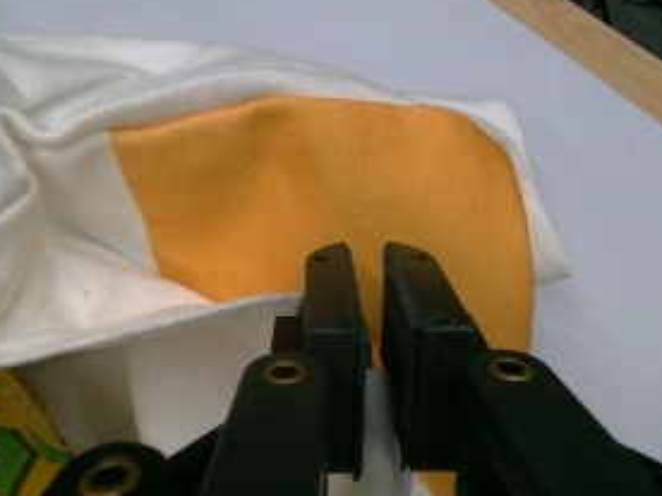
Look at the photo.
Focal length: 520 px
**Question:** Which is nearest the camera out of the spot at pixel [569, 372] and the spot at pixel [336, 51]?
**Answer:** The spot at pixel [569, 372]

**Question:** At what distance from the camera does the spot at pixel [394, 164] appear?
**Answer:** Roughly 12.6 cm

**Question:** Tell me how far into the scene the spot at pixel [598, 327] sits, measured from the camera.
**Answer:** Roughly 19.1 cm

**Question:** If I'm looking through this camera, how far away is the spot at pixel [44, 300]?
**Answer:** Roughly 14.5 cm

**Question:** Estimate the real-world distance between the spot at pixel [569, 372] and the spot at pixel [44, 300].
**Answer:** Roughly 17.0 cm

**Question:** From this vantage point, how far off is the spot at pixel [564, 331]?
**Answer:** Roughly 18.9 cm

